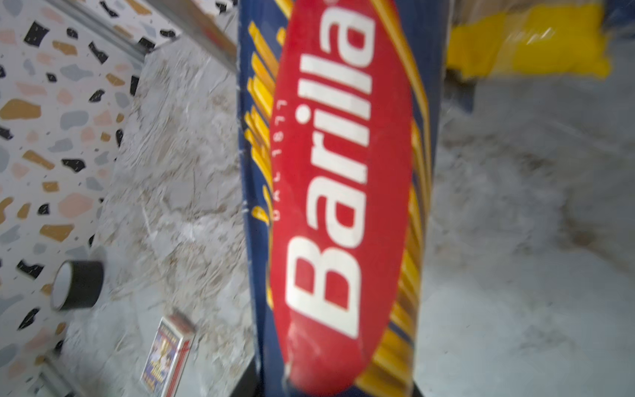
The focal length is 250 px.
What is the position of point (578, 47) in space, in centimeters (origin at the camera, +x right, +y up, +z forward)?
(13.8, 7.5, 12.9)

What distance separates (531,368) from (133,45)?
0.973 meters

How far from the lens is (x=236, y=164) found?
39.6cm

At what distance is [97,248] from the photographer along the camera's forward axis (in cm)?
57.8

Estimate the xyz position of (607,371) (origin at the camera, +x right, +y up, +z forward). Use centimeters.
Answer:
(19.0, -10.6, 15.7)

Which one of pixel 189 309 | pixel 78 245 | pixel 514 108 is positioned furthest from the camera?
pixel 78 245

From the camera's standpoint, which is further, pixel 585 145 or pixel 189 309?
pixel 189 309

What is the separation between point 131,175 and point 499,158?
67.4cm

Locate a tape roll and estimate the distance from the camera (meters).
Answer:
[77, 285], 0.497 meters

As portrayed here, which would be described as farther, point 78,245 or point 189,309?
point 78,245

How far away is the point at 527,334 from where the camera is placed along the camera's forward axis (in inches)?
7.13

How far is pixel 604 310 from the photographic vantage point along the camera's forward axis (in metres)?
0.164

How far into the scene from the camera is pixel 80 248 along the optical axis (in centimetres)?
63.6

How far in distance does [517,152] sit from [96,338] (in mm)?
719

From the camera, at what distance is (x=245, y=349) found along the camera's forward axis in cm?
30.7

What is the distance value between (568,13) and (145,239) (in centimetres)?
59.8

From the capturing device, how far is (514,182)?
206mm

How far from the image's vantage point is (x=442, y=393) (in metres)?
0.199
